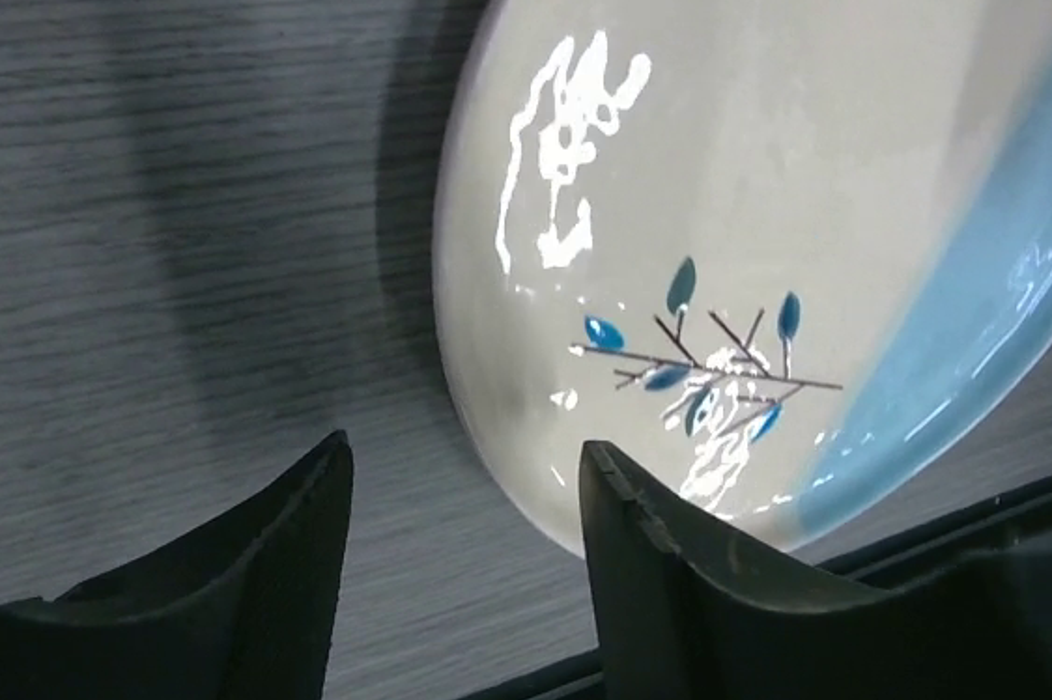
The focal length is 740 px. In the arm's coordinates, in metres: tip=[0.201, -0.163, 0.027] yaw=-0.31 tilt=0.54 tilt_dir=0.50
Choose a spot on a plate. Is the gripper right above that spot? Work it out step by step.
Plate: at (761, 198)
Spot straight below the gripper: (450, 422)
Gap right in the picture ≈ 0.074 m
Gap up in the picture ≈ 0.042 m
Picture right, in the arm's axes = (cos(yaw), sin(yaw)) = (cos(-0.31), sin(-0.31)) = (0.952, -0.305)
Picture up, in the arm's axes = (-sin(yaw), cos(yaw)) = (0.305, 0.952)
Move = gap right × picture right + gap up × picture up = 0.074 × (0.952, -0.305) + 0.042 × (0.305, 0.952) = (0.083, 0.017) m
Target = tip + move = (0.201, -0.163) + (0.083, 0.017) = (0.284, -0.146) m
Distance to move = √(0.083² + 0.017²) = 0.085 m
Lined up (within 0.02 m)? 0.085 ≥ 0.02, so no
